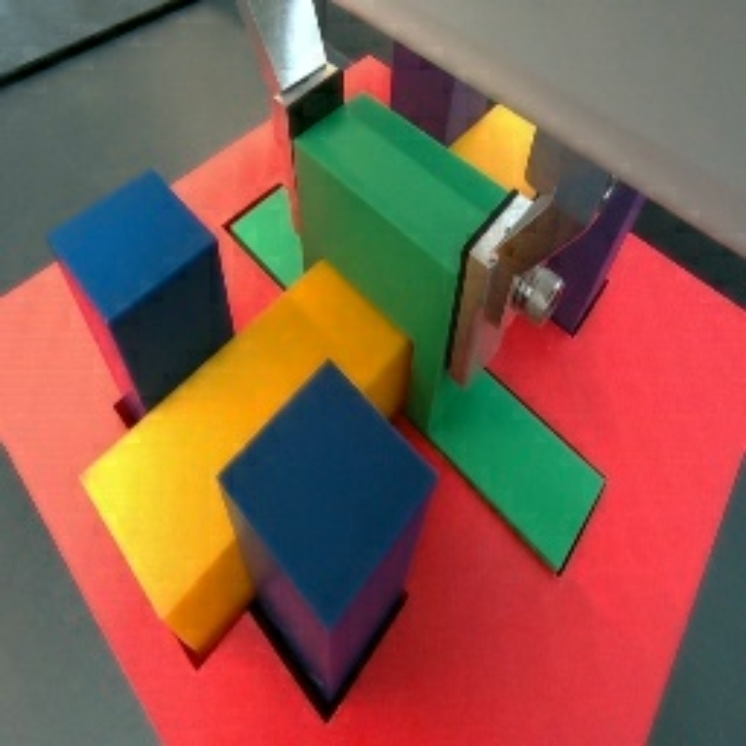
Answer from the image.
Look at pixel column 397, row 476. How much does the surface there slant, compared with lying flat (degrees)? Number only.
2
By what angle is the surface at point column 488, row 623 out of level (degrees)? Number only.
0
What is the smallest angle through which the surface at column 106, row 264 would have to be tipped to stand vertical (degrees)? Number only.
89
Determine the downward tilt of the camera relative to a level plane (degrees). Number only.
54
